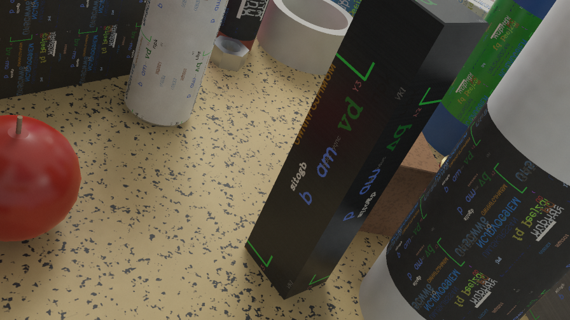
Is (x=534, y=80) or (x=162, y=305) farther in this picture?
(x=162, y=305)

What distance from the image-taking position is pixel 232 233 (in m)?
0.382

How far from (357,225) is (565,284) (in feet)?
0.551

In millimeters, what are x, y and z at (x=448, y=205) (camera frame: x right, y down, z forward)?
(87, 24, 306)

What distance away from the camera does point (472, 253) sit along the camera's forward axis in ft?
0.977

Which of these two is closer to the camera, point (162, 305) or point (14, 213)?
point (14, 213)

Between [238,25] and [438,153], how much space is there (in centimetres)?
23.3

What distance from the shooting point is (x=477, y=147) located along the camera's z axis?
29.2 cm

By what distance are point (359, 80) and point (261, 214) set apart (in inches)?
4.58

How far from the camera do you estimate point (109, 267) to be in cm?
32.7

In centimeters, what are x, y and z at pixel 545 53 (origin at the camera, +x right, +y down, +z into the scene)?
(11.8, -4.8, 25.9)

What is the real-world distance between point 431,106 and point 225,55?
0.929 ft

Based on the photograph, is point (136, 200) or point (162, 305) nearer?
point (162, 305)

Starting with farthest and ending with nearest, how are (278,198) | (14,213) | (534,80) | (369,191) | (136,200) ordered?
(136,200) > (278,198) > (369,191) > (14,213) > (534,80)

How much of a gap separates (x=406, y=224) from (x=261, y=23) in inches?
13.25

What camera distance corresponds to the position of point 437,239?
1.025ft

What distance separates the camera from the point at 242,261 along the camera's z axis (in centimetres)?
36.6

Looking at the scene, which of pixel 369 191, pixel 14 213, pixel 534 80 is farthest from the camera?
pixel 369 191

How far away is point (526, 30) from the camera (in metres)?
0.486

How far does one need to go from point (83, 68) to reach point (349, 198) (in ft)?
0.804

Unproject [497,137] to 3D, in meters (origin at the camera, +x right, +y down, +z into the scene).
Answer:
(0.103, -0.011, 0.280)

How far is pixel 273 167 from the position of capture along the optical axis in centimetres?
45.4

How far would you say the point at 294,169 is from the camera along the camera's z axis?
0.327m
